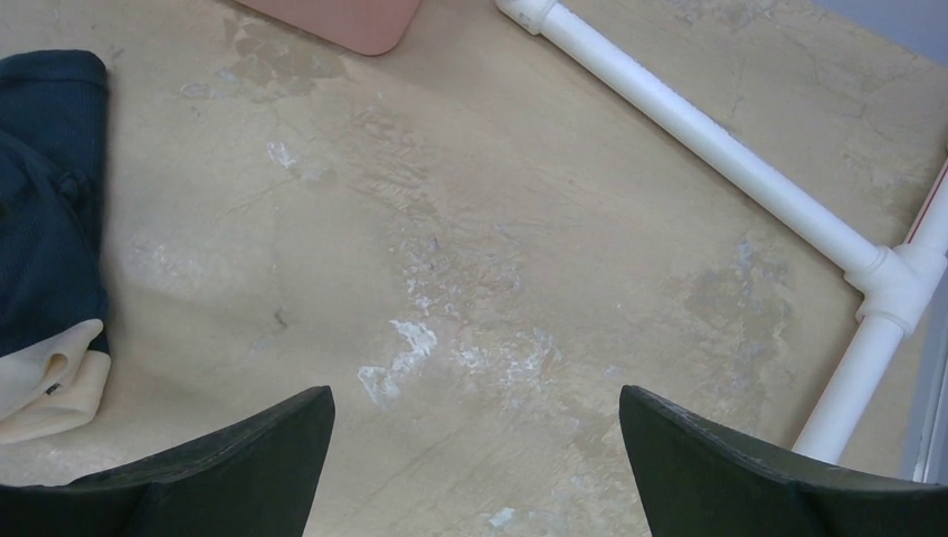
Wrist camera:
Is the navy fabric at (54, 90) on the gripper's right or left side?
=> left
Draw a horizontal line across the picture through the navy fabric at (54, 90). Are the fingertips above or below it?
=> below
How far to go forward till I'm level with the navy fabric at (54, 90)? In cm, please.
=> 23.6
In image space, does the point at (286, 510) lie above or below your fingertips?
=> below
